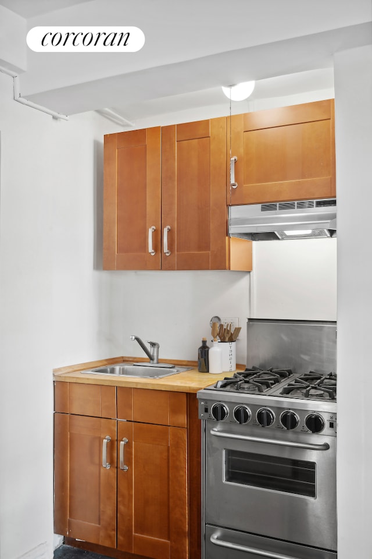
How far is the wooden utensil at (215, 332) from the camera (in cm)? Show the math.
Edges: (215, 322), (214, 340)
Real size ≈ 10.9 cm
Size in pixels = sqrt((215 - 214)^2 + (340 - 322)^2) = 18 px
Focal length ≈ 490 px
Depth = focal length * real size / size in pixels = 490 * 10.9 / 18 = 296.7 cm
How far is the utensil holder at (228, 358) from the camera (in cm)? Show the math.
Edges: (227, 342), (228, 372)
Real size ≈ 17.8 cm
Size in pixels = sqrt((228 - 227)^2 + (372 - 342)^2) = 30 px
Depth = focal length * real size / size in pixels = 490 * 17.8 / 30 = 290.7 cm
